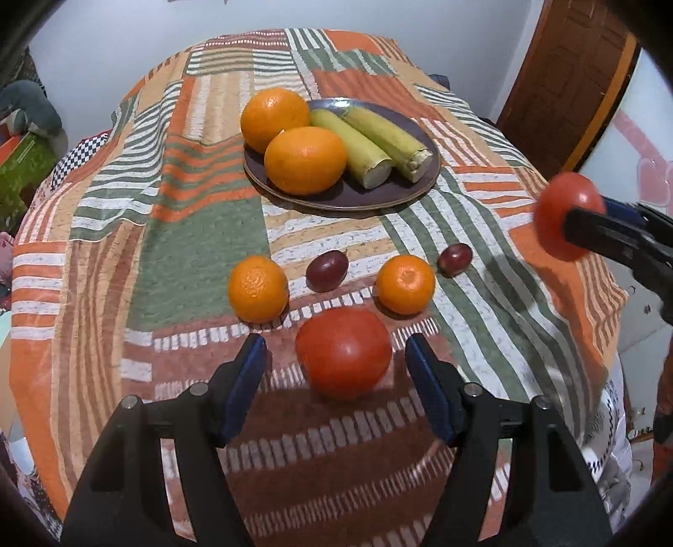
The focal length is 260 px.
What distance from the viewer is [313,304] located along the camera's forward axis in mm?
153

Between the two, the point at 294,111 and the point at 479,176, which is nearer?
the point at 294,111

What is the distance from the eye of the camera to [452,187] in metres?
0.225

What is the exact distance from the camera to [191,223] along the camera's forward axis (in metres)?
0.184

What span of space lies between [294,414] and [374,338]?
5.8 centimetres

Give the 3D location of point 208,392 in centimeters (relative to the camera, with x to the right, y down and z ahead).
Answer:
(-4.3, 4.0, 7.1)

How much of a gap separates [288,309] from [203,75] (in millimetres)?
418

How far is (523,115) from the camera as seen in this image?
1.364m

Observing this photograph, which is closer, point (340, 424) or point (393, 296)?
point (340, 424)

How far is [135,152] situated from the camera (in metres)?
0.240

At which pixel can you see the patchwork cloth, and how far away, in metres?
(189, 235), 0.178 metres

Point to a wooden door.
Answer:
[567, 84]

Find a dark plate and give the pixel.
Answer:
[378,197]

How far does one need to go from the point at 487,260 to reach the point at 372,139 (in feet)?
0.475

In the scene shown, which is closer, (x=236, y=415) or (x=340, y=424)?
(x=236, y=415)

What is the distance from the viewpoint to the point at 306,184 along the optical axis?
18.0 cm

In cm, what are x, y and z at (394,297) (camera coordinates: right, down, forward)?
(3.1, 1.4, 13.8)

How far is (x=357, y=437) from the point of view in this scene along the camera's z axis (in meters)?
0.110

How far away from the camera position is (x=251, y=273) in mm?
130

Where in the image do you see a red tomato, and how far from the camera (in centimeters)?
[343, 351], 10.6 centimeters

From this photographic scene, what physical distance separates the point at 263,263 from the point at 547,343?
191 mm
